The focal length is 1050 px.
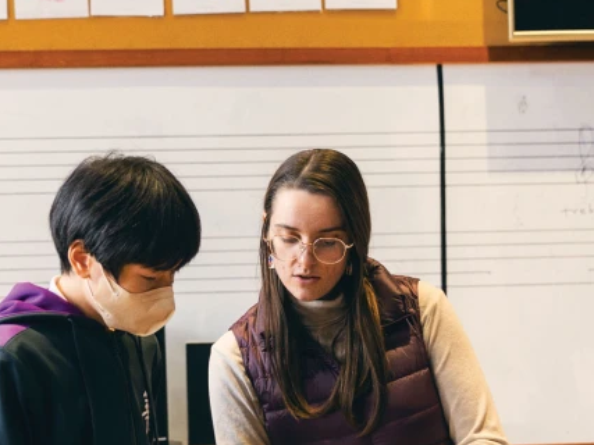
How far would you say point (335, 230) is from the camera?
5.70 feet

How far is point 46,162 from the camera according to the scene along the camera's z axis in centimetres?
292

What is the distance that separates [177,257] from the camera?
1423 millimetres

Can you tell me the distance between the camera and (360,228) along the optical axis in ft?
5.81

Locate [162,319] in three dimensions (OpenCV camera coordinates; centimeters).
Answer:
(-19, 14, 151)

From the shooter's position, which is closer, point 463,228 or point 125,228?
point 125,228

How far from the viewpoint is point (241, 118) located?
2922 millimetres

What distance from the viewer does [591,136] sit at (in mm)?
2926

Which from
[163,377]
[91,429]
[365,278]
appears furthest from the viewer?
[163,377]

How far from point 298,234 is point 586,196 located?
1454 mm

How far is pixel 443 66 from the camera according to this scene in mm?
2923

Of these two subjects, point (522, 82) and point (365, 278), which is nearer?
point (365, 278)

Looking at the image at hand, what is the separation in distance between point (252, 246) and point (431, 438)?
1.27 metres

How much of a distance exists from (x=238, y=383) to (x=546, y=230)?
1445 millimetres

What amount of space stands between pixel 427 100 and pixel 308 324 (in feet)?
4.26

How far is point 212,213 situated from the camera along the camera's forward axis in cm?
293

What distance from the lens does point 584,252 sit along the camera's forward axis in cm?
293

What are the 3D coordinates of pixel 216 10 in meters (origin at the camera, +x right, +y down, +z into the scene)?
(-0.22, -0.58, 2.91)

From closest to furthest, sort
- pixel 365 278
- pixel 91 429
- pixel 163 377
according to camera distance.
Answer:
pixel 91 429 < pixel 365 278 < pixel 163 377

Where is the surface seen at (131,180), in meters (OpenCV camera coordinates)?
(-0.22, -0.06, 1.39)

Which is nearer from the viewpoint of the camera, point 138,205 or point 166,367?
point 138,205

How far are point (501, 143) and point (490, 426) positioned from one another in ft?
4.36

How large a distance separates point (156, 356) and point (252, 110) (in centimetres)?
74
